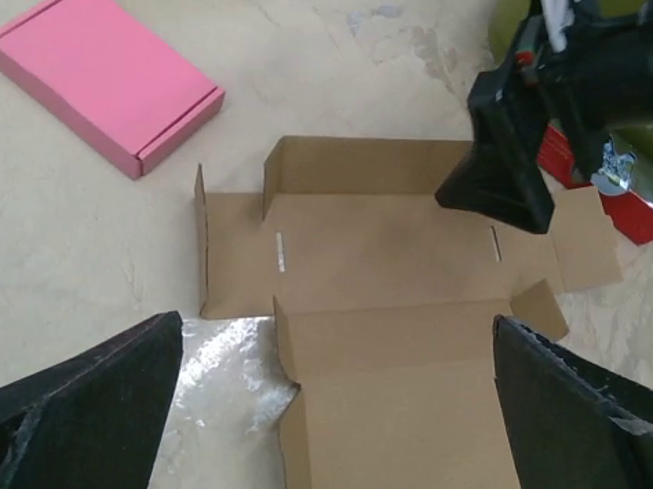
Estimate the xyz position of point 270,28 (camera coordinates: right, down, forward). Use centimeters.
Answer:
(-4.6, -18.0, 44.7)

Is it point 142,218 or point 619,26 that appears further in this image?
point 142,218

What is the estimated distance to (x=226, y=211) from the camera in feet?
1.251

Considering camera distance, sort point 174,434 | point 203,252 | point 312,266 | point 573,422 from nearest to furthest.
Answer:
point 573,422, point 174,434, point 203,252, point 312,266

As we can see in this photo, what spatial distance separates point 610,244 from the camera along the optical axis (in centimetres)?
45.5

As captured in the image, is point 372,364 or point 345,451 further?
point 372,364

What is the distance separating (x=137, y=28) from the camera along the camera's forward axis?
384 millimetres

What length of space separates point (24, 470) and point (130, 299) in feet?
0.902

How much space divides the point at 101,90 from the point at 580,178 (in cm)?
30.8

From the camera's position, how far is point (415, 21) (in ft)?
1.614

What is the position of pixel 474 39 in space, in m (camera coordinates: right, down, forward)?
(0.143, -0.198, 0.504)

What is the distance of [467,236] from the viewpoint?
16.72 inches

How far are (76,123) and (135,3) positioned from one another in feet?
0.401

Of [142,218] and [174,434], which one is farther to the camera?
[142,218]

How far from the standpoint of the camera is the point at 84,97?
35.8cm

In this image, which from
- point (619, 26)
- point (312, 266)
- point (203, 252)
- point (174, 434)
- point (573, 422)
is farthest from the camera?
point (312, 266)

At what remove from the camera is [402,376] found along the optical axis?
1.219 feet

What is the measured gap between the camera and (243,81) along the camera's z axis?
1.383ft

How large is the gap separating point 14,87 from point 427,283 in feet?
1.047

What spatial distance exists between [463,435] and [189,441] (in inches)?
7.16

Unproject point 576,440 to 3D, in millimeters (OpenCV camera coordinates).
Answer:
(43, 33, 88)

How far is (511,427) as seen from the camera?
12.5 centimetres

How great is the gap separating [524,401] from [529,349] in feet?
0.042
